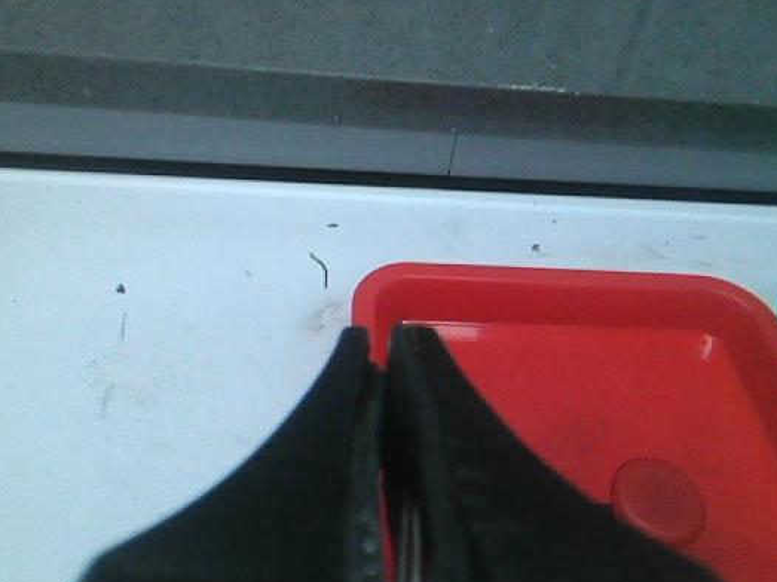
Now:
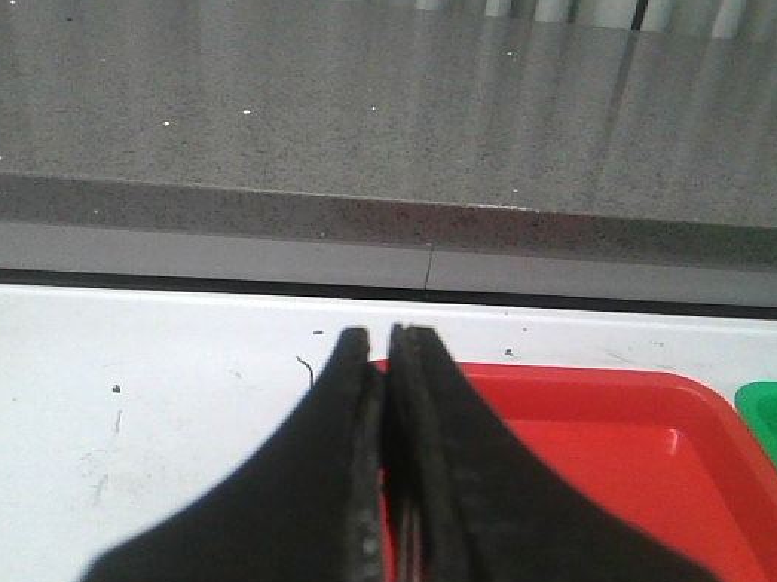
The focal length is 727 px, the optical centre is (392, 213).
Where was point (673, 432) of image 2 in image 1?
[708, 338]
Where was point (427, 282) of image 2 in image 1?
[450, 169]
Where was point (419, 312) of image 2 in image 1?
[440, 202]
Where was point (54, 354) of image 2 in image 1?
[53, 248]
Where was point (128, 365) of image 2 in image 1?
[131, 263]
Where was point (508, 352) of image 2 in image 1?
[535, 248]
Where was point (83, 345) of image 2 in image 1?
[84, 238]
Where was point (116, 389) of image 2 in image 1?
[120, 290]
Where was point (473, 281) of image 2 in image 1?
[500, 166]
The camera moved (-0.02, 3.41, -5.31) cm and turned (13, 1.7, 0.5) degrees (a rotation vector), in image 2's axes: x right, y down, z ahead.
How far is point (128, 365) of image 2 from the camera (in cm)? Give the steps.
Same point in image 1: (131, 263)
Lens distortion: small
Without the rotation = (131, 263) rotated by (-13, -1.7, -0.5) degrees = (96, 439)
Parallax in y = 439 - 365 = 74 px
Pixels from centre = 439 - 213 = 226 px
Depth = (focal length * move down - pixels from centre * move ahead) / parallax = (727 * 3.41 - 226 * (-5.31)) / 74 = (2479.07 - (-1200.06)) / 74 = 3679.13 / 74 = 49.7 cm
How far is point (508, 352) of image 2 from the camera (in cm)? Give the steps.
Same point in image 1: (535, 248)
Lens distortion: small
Without the rotation = (535, 248) rotated by (-13, -1.7, -0.5) degrees = (519, 416)
Parallax in y = 416 - 352 = 64 px
Pixels from centre = 416 - 213 = 203 px
Depth = (focal length * move down - pixels from centre * move ahead) / parallax = (727 * 3.41 - 203 * (-5.31)) / 64 = (2479.07 - (-1077.93)) / 64 = 3557 / 64 = 55.6 cm
